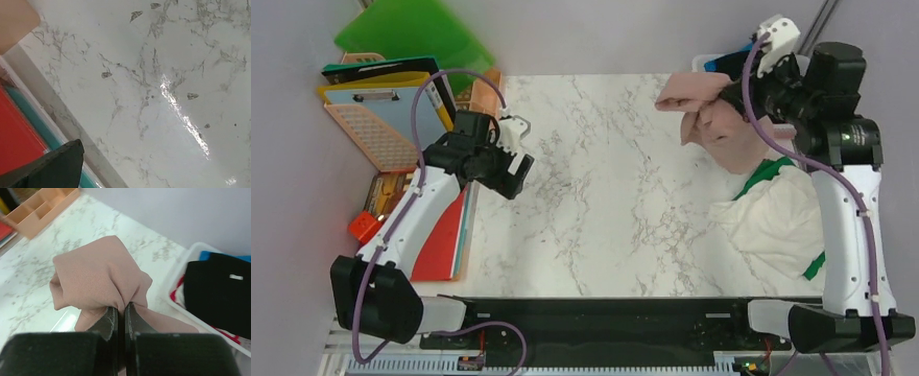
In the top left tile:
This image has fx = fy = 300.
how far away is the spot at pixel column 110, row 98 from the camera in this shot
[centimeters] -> Close to 30.2 cm.
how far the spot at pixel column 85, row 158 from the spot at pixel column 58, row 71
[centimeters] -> ~9.3 cm
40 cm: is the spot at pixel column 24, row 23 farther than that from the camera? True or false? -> False.
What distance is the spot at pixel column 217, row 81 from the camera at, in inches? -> About 10.9 in.
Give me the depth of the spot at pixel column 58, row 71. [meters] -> The spot at pixel column 58, row 71 sits about 0.309 m away.
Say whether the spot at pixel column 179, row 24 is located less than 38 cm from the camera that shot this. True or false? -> True.
